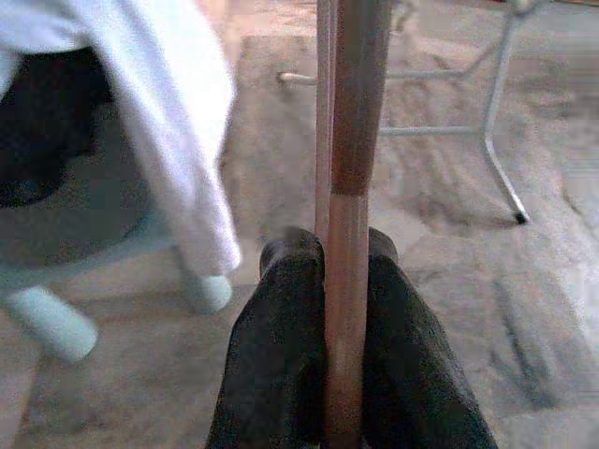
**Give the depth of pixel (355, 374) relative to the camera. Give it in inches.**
It's about 2.3 in away.

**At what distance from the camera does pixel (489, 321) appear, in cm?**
78.0 cm, roughly.

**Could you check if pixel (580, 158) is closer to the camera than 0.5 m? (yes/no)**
no

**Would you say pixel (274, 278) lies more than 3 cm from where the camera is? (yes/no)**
yes

